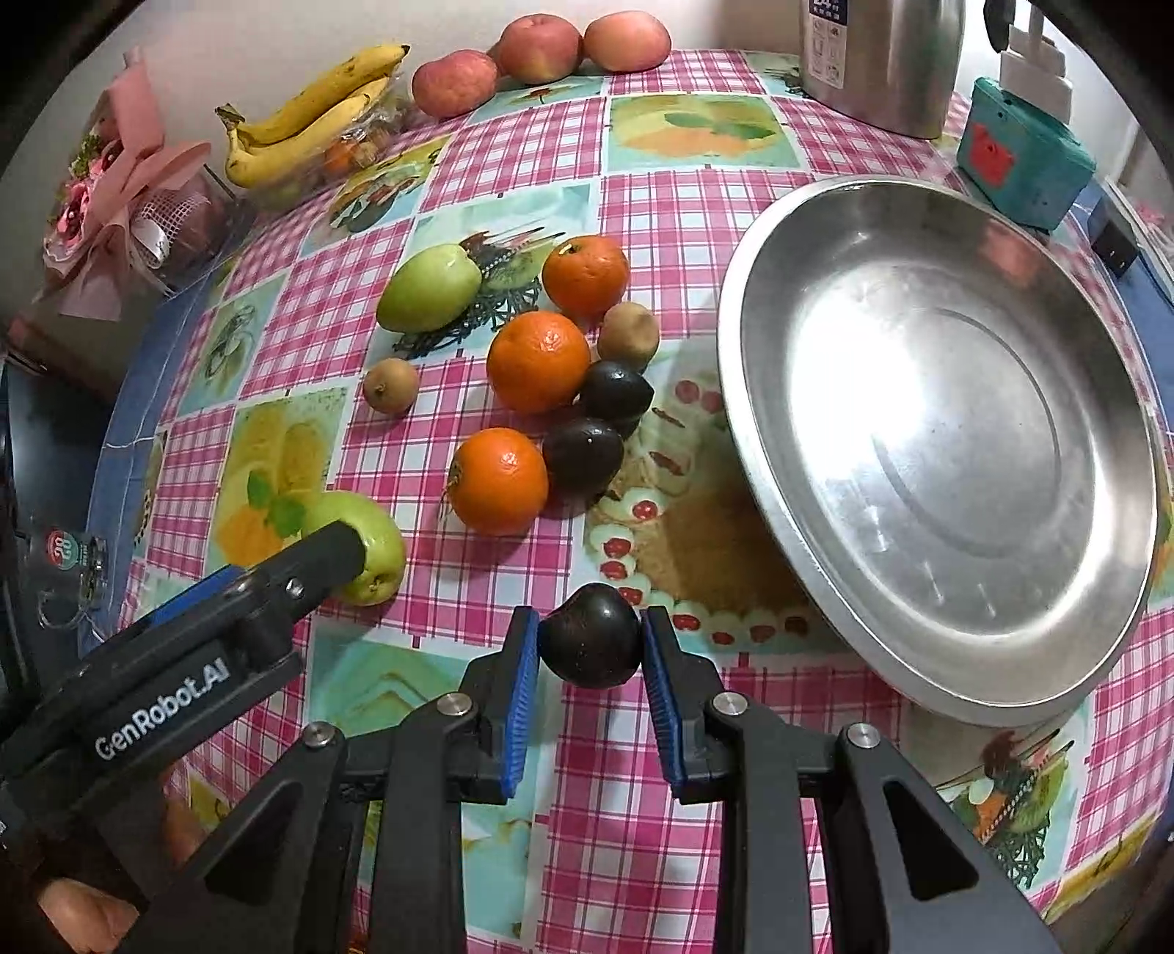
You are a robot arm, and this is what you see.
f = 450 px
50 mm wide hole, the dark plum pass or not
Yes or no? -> yes
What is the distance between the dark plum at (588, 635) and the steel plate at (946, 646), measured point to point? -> 128 mm
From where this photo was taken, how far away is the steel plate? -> 115 mm
